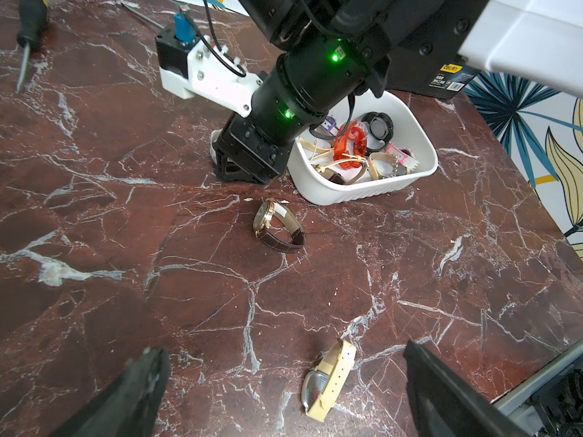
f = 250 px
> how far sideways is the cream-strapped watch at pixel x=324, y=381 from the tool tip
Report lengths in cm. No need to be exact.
Right: 4 cm
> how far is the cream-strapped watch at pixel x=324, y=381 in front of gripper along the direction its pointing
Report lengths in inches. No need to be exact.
4 in
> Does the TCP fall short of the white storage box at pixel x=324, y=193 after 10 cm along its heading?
Yes
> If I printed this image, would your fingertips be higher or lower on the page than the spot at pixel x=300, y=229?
Lower
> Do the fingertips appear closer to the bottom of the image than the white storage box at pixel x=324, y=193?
Yes
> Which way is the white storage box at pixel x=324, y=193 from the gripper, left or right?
Right
